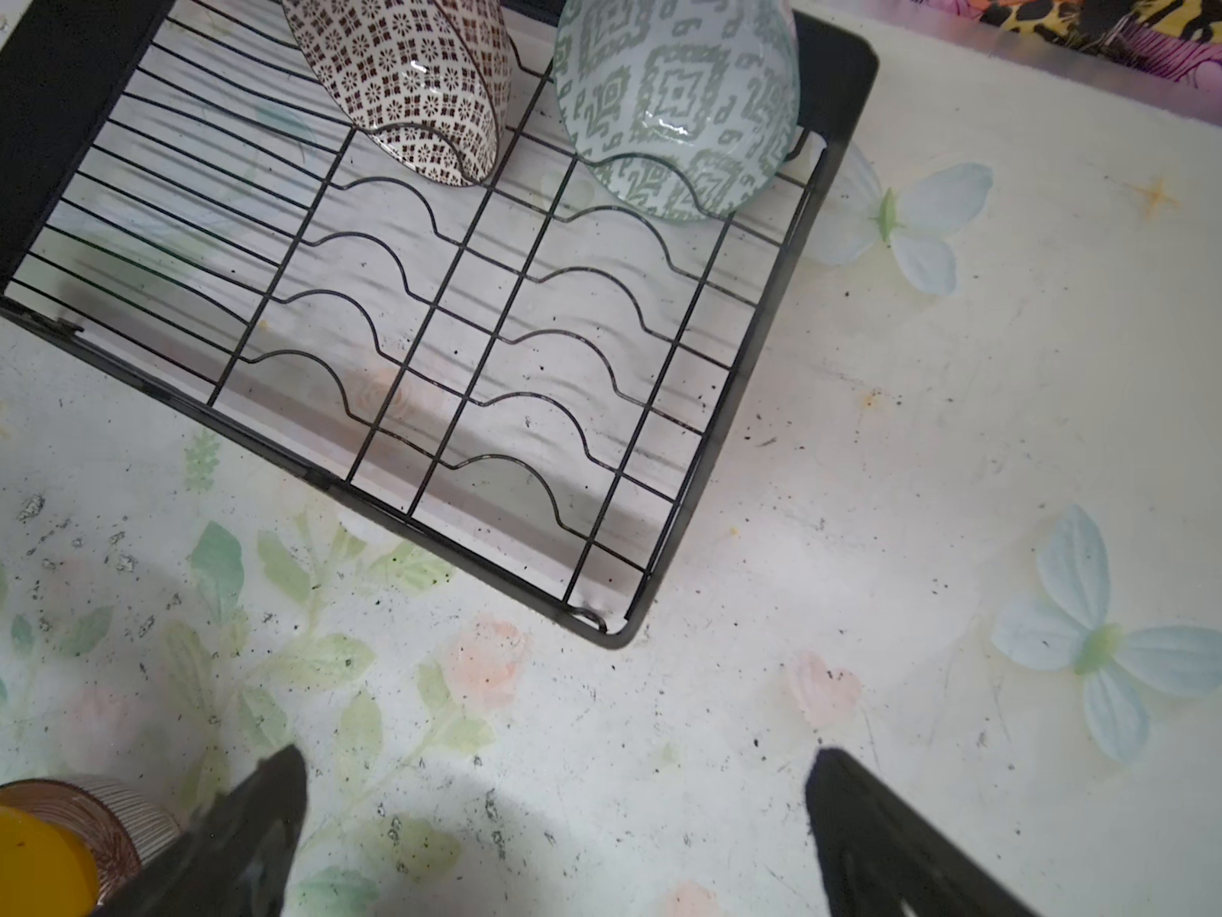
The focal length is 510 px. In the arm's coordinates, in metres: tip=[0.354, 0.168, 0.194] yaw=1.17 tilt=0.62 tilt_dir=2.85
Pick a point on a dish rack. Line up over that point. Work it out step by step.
Dish rack: pixel (483, 354)
Where the gripper would land: (580, 641)
Error right in the image ≈ -0.053 m
Error up in the image ≈ 0.147 m
Image right, in the arm's axes = (cos(yaw), sin(yaw)) = (cos(1.17), sin(1.17)) = (0.390, 0.921)
Image up, in the arm's axes = (-sin(yaw), cos(yaw)) = (-0.921, 0.390)
Move = error right × image right + error up × image up = -0.053 × (0.390, 0.921) + 0.147 × (-0.921, 0.390) = (-0.156, 0.009) m
Goal = tip + move = (0.354, 0.168) + (-0.156, 0.009) = (0.198, 0.177) m
Distance to move = √((-0.156)² + 0.009²) = 0.156 m
Lined up already (within 0.02 m)? 0.156 ≥ 0.02, so no
